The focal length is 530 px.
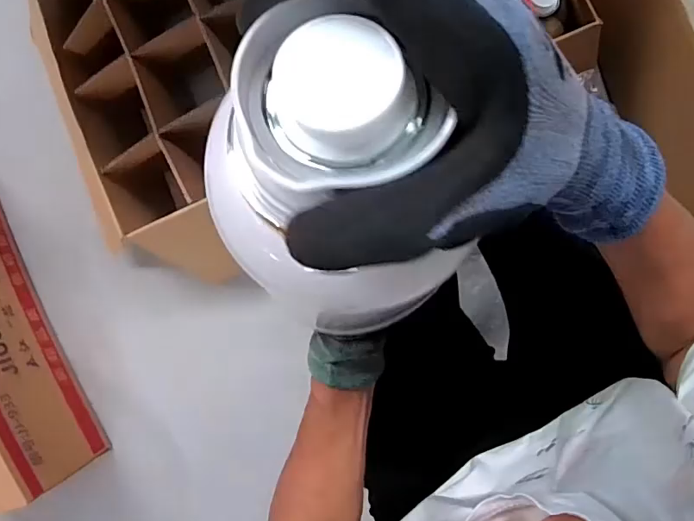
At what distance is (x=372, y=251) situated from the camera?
138 mm

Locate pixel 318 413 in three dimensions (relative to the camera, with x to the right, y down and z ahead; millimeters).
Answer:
(-17, 112, 377)

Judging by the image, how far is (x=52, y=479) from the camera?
0.791 meters

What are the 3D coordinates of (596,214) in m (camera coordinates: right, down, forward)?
(0.101, -0.014, 0.195)

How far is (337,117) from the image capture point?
142 millimetres

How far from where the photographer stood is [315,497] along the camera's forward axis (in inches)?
15.09

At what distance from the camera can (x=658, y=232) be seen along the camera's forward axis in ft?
0.717

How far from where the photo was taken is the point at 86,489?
3.459 ft

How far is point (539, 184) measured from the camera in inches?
6.28

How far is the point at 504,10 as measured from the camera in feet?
0.425

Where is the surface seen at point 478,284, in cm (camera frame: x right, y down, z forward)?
(18.1, 3.7, 71.3)

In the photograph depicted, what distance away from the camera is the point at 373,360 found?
36.3 centimetres
